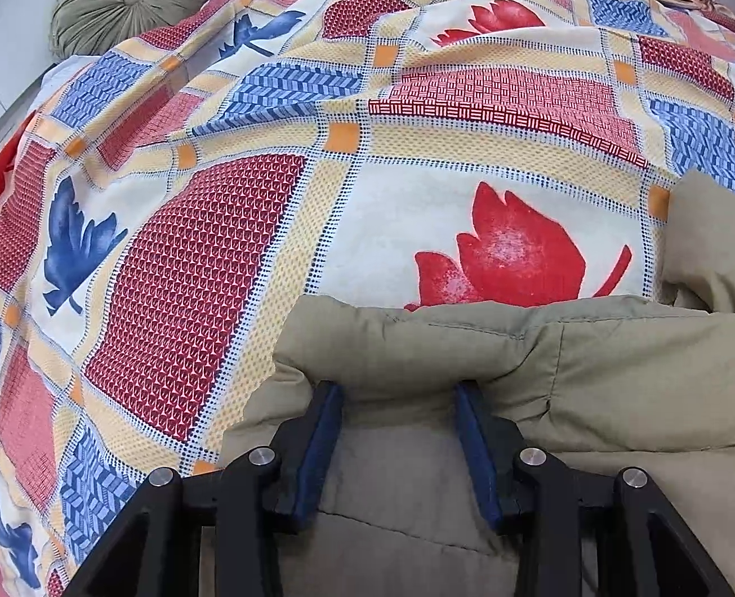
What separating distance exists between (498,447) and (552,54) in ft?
0.775

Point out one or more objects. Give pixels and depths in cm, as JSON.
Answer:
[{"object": "patchwork bedspread", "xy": [451, 103], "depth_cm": 14.8}]

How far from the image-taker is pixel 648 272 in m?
0.121

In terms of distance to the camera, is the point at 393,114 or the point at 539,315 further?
the point at 393,114

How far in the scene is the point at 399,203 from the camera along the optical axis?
15.0 centimetres

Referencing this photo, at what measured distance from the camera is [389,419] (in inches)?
4.96

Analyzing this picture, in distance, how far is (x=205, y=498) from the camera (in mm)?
67

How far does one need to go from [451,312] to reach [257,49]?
1.002 feet

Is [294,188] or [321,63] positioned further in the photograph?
[321,63]

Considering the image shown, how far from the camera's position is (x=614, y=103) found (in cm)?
15.0

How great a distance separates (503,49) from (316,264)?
0.188m

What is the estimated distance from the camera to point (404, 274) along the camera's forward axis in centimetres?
13.9

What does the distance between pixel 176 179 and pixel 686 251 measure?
0.288 meters

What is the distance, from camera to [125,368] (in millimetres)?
138

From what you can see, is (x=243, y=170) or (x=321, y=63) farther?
(x=321, y=63)

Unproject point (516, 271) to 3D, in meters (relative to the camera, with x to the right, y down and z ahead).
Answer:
(0.061, -0.011, 0.134)

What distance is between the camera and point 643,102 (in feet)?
0.483

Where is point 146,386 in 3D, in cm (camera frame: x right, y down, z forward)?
(-10.0, 3.8, 13.1)
